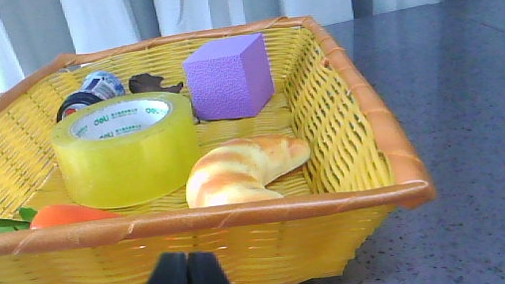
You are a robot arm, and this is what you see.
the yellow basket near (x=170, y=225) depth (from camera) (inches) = 8
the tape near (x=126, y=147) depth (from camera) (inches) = 13
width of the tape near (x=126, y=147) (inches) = 4
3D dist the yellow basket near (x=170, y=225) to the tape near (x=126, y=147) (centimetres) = 15
